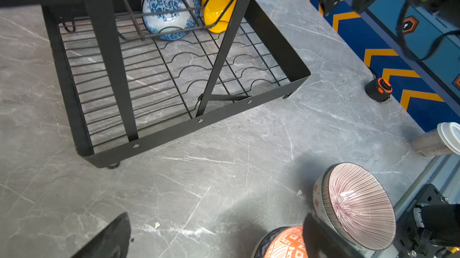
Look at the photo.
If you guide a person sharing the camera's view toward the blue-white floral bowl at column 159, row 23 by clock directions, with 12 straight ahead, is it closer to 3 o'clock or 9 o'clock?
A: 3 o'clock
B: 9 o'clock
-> B
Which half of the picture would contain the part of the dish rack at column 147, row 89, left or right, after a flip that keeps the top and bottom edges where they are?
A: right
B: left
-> A
